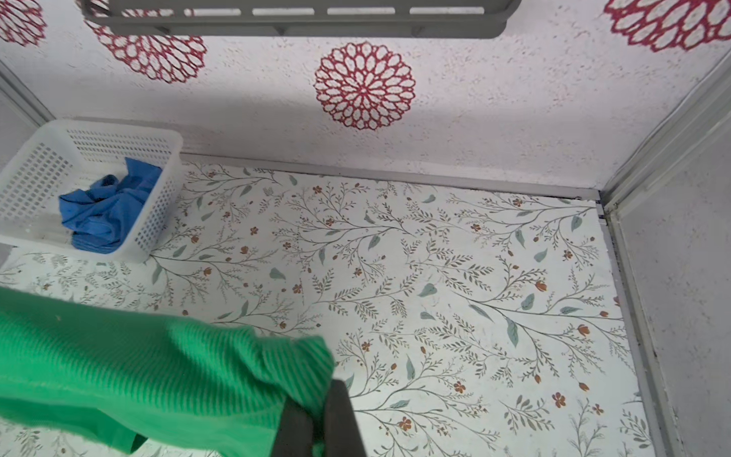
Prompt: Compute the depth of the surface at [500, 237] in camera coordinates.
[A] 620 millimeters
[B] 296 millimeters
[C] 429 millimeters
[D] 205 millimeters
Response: A

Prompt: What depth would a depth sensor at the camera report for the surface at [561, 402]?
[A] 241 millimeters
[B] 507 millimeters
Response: B

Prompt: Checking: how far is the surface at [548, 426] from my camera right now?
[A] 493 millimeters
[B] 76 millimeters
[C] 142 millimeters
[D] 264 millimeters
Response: A

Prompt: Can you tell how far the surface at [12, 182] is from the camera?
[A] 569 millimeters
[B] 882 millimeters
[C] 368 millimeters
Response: A

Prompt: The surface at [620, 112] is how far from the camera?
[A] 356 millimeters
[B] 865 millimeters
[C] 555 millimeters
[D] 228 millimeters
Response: C

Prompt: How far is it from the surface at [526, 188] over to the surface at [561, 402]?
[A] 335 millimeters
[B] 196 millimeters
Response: A

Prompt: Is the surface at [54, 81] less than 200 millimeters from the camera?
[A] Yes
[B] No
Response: B

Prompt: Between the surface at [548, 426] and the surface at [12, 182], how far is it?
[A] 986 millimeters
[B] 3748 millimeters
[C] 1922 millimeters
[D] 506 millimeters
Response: A

